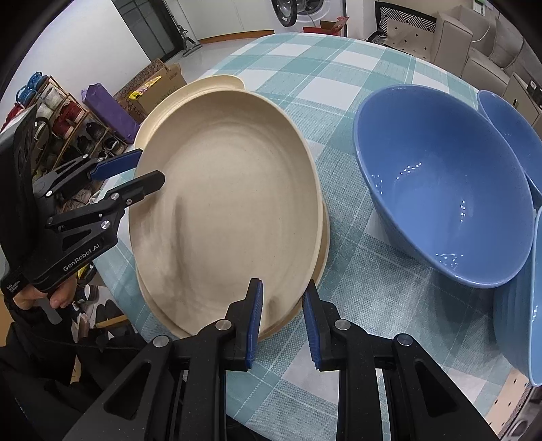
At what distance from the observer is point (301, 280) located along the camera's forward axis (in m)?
0.113

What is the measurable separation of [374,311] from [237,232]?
13.0 cm

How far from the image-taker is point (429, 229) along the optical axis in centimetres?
15.8

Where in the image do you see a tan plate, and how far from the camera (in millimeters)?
(224, 210), 156 millimeters

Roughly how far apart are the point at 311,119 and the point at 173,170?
0.567 feet

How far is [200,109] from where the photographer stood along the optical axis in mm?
143

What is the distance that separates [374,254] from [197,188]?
164mm

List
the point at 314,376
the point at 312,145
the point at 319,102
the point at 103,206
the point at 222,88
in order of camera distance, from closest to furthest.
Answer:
the point at 103,206 < the point at 314,376 < the point at 312,145 < the point at 319,102 < the point at 222,88

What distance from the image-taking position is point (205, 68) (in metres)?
1.249

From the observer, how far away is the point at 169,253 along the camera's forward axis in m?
0.179

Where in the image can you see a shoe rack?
[51, 112]

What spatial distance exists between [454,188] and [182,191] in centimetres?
26.3

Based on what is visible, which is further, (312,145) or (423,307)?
(312,145)

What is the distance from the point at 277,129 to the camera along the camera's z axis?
0.129 m

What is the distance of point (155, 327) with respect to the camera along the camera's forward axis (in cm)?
18.2

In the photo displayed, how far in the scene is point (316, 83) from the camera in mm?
257

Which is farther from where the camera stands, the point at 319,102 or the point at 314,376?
the point at 319,102

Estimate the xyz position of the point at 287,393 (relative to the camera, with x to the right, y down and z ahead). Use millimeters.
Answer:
(6, 140, 145)

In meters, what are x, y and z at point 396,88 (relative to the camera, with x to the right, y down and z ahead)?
(0.098, -0.123, 0.122)
